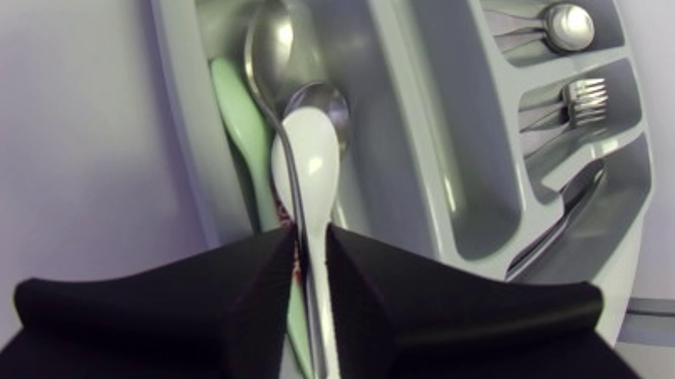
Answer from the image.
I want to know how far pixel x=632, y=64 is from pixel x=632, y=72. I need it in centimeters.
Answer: 0.7 cm
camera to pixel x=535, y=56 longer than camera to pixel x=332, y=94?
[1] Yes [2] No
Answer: 1
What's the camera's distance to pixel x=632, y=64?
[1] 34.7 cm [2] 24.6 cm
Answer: 2
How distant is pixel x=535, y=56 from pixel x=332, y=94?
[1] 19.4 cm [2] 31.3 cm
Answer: 1
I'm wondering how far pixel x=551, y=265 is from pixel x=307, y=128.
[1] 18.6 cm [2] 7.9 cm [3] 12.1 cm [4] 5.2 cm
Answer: 1
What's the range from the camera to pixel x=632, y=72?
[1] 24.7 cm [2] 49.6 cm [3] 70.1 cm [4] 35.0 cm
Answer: 1
